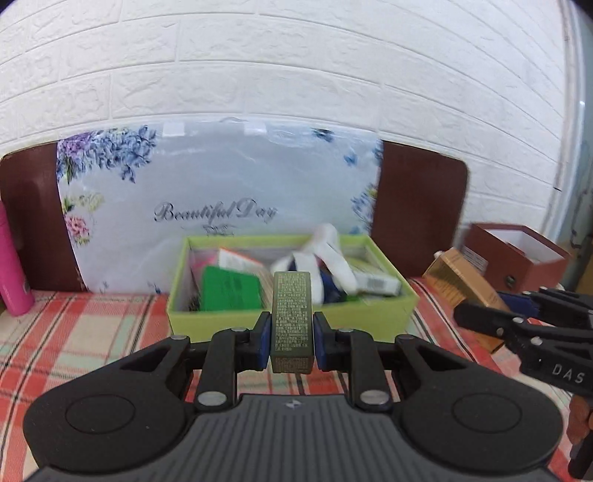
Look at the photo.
(1) Which is nearer to us in this shot, pixel [494, 253] or pixel [391, 113]?
Options: pixel [494, 253] | pixel [391, 113]
Solution: pixel [391, 113]
(2) depth from camera for pixel [265, 278]
Options: 74.5 cm | 34.3 cm | 15.8 cm
Solution: 34.3 cm
(3) Camera-wise, pixel [77, 224] or pixel [203, 412], which is closer?
Options: pixel [203, 412] | pixel [77, 224]
Solution: pixel [203, 412]
